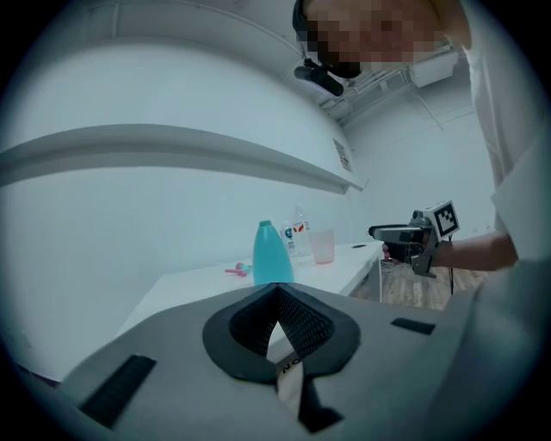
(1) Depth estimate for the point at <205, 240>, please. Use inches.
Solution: 26.1
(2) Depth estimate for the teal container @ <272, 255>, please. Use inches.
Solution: 9.2
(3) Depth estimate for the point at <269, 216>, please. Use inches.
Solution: 37.8
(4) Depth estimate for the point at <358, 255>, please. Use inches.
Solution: 14.8
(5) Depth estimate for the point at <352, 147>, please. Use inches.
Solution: 90.8
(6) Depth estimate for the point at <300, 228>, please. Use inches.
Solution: 21.6
